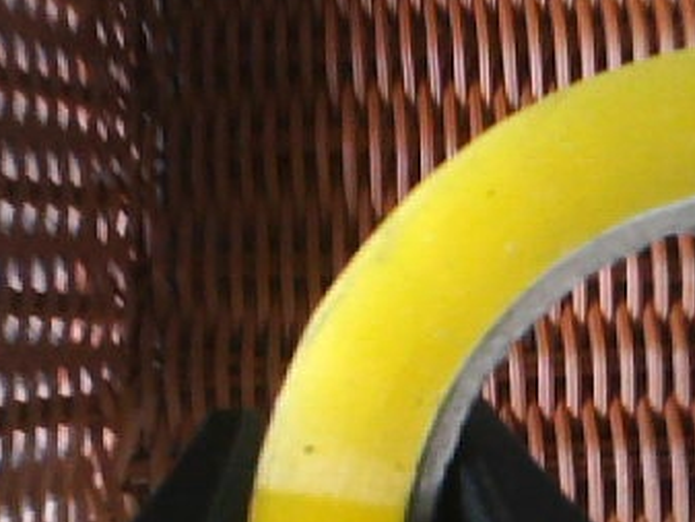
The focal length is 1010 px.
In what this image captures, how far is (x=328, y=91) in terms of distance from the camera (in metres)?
0.218

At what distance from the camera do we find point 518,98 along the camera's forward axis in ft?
0.702

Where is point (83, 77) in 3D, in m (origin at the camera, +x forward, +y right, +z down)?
(0.219, -0.057, -0.040)

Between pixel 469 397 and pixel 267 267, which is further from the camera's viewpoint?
pixel 267 267

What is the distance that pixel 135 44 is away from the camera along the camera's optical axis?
0.224 metres

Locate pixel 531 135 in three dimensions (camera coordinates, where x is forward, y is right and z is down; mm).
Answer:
(91, 17, -11)

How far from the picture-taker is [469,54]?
0.711 ft

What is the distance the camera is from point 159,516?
8.6 centimetres

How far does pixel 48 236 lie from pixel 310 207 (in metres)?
0.054

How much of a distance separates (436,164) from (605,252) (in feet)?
0.412

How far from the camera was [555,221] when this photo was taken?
0.294 ft

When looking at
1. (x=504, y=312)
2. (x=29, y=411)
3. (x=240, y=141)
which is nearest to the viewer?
(x=504, y=312)

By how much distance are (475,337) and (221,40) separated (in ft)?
0.496

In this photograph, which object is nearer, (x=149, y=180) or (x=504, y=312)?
(x=504, y=312)

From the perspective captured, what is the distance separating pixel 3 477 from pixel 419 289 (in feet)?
0.421

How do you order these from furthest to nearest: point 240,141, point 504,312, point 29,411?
point 240,141 > point 29,411 > point 504,312

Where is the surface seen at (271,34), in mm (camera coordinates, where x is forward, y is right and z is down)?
(223, -17, -50)

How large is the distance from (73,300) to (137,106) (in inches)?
1.76

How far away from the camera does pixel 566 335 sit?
0.207 metres

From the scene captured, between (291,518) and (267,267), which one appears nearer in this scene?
(291,518)

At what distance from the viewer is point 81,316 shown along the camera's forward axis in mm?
211

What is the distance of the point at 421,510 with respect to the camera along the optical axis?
0.090 metres
